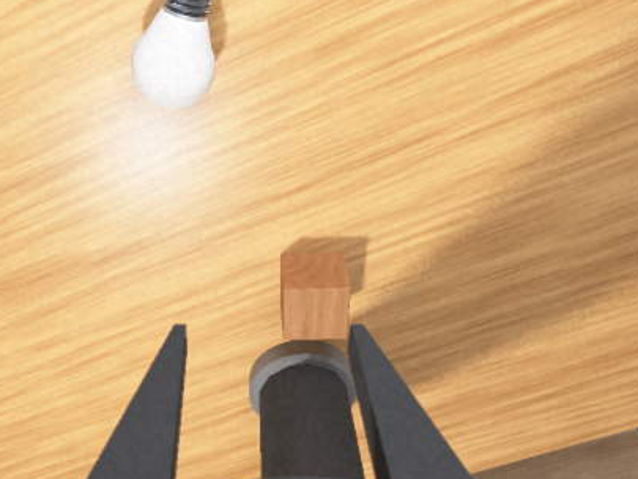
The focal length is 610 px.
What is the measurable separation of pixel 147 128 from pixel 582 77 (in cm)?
27.7

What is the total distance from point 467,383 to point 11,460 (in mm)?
422

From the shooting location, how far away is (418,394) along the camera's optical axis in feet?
1.79

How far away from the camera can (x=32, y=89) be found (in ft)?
1.20

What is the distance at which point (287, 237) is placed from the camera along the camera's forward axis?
1.455ft

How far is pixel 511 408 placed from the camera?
0.56 meters

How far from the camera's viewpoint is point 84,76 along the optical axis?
36.5cm

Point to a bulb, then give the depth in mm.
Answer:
[178,40], 321 mm

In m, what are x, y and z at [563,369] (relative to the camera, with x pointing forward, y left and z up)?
(0.544, -0.205, -0.111)

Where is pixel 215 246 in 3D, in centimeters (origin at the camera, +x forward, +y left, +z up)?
(44.1, 7.7, -0.5)

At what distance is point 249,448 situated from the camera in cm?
56.4

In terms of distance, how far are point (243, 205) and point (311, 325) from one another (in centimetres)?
9.7

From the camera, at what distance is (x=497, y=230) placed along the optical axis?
1.507 ft

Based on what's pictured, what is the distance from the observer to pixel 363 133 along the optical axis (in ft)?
1.33

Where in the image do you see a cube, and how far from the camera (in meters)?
(314, 295), 0.417 meters
